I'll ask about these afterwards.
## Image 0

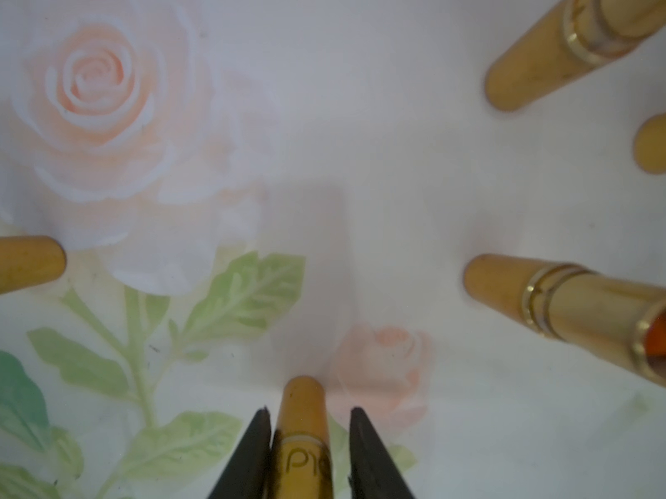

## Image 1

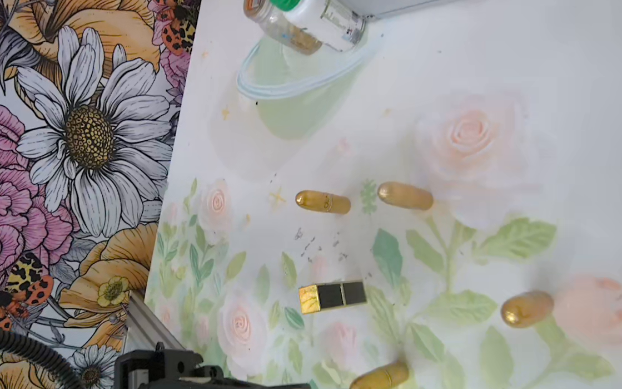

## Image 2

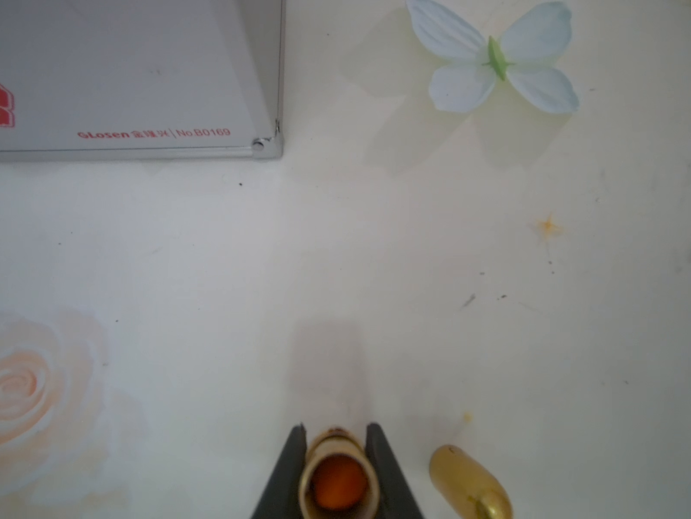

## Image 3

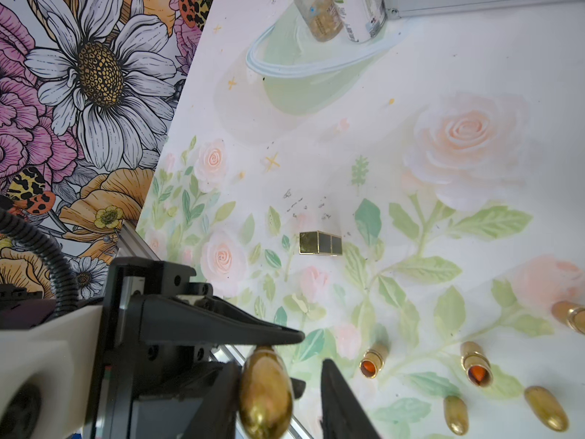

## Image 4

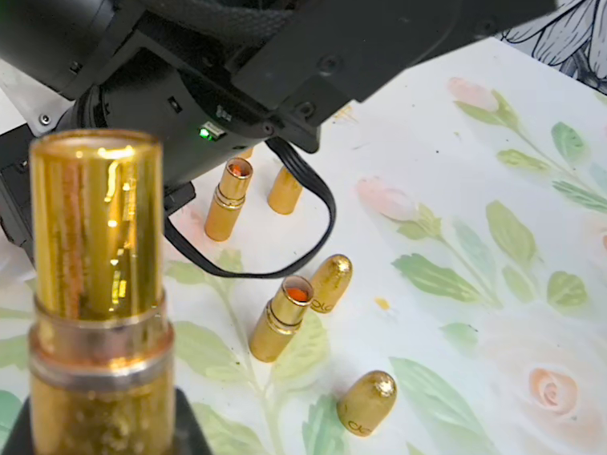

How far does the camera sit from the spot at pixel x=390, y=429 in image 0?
4.7 inches
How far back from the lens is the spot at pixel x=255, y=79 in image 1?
21.6 inches
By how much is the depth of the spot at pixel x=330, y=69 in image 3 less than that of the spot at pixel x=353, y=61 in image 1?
2.6 inches
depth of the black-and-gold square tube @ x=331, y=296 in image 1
13.7 inches
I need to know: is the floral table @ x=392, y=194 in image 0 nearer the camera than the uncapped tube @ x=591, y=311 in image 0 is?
No
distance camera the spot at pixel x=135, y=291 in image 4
2.6 inches
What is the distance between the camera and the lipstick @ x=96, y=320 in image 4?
2.5 inches
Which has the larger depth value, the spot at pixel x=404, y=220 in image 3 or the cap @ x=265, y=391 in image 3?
The spot at pixel x=404, y=220 in image 3
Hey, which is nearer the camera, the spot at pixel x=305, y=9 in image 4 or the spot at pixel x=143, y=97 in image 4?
The spot at pixel x=305, y=9 in image 4
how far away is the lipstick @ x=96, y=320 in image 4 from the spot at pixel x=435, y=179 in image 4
17.5 inches
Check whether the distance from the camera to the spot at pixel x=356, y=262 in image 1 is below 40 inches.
Yes
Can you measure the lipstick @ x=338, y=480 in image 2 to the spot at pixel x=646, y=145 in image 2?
9.3 inches
